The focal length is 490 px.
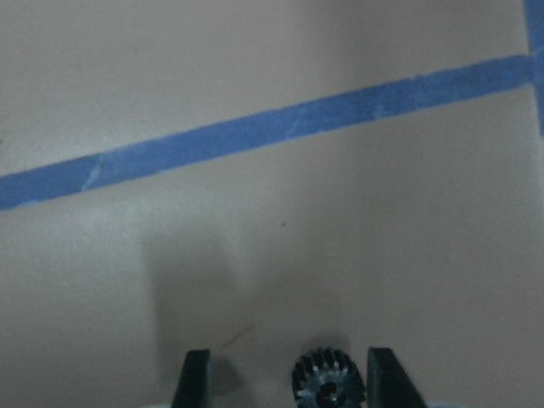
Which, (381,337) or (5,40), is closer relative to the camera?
(5,40)

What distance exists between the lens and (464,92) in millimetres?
150

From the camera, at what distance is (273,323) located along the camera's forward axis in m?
0.158

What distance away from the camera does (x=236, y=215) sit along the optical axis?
151 mm

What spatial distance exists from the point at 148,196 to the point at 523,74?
11.9 centimetres

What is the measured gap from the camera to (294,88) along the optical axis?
5.75 inches

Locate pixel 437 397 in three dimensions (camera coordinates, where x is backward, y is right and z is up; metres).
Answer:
(-0.167, 0.055, -0.065)

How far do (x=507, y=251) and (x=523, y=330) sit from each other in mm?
28

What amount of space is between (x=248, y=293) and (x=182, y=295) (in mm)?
21

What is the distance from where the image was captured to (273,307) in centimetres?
15.7

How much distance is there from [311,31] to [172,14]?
4.0cm

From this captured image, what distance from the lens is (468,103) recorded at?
0.151 meters

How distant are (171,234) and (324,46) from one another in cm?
7.3

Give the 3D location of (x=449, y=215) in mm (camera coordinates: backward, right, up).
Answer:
(-157, 55, -3)

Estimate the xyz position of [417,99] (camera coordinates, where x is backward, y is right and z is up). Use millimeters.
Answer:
(-149, 43, 31)

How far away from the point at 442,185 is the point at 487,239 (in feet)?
0.076

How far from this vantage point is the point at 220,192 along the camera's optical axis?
0.491 ft

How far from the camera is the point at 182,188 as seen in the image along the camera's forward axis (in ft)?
0.488

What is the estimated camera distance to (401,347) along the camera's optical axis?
6.42 inches

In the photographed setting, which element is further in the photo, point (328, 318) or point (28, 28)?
point (328, 318)
